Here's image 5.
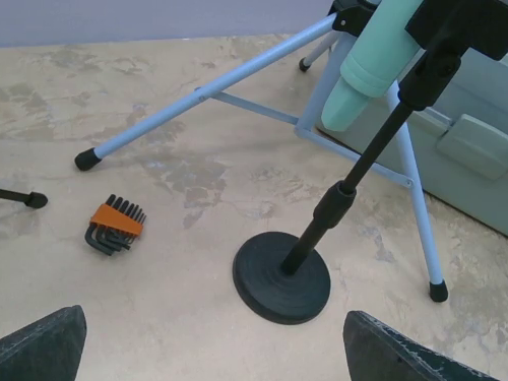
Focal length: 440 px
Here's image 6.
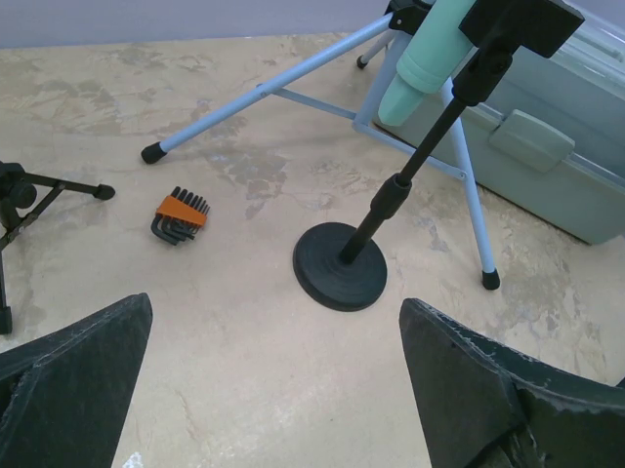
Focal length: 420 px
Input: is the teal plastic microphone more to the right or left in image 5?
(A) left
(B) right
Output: B
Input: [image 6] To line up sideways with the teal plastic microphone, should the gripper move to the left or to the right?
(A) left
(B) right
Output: B
